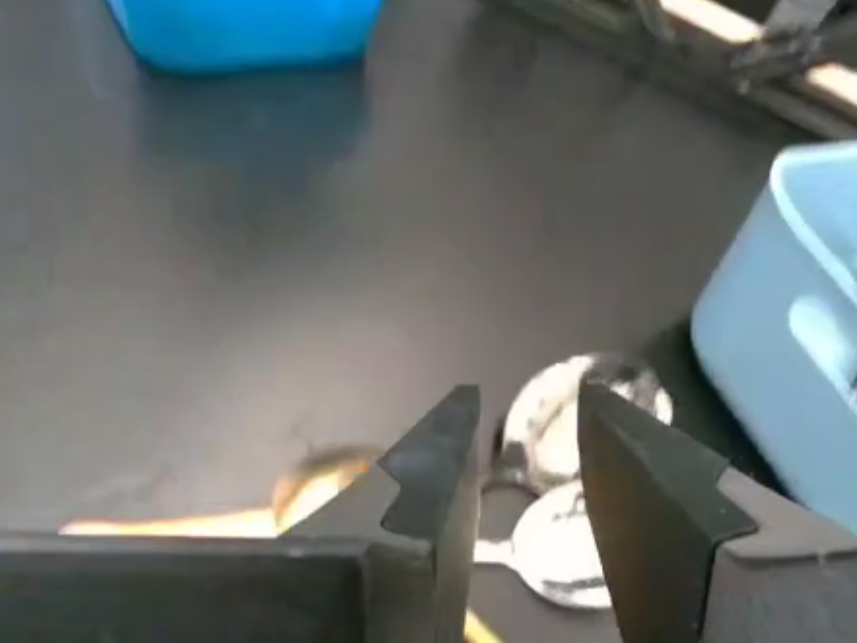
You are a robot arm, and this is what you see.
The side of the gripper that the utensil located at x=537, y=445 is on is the right.
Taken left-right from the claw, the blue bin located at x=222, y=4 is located 0.111 m to the left.
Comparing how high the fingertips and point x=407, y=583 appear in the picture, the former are higher.
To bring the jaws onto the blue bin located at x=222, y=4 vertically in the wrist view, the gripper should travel 0.082 m up.
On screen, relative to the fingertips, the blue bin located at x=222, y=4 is higher.
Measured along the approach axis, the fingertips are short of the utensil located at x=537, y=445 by 0.078 m.
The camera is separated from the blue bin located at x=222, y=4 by 0.256 m.
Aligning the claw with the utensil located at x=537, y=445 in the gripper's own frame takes 0.012 m to the right and 0.058 m down.
